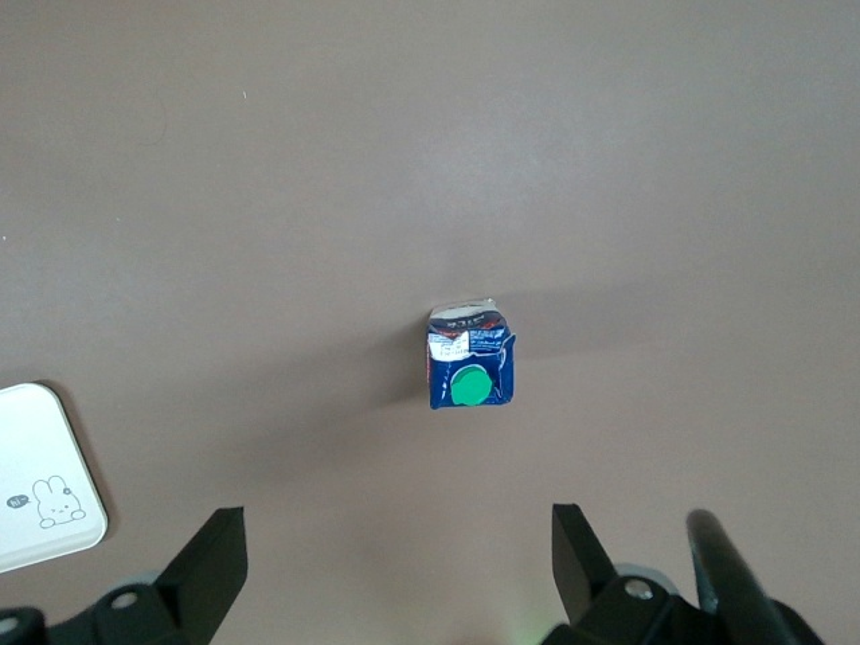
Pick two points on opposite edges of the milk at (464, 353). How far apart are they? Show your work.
Physical span ≈ 7.2 cm
Edges: (427, 356), (513, 350)
Span in the image = sqrt((513 - 427)^2 + (356 - 350)^2) = 86 px
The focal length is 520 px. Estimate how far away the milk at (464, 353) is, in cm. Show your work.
Depth = focal length * physical span / span in the image = 520 * 7.2 / 86 = 43.5 cm
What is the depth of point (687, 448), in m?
0.640
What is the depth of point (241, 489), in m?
0.647
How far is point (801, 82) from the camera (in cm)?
57.2
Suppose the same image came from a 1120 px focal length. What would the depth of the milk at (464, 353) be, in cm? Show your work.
Depth = focal length * physical span / span in the image = 1120 * 7.2 / 86 = 93.8 cm
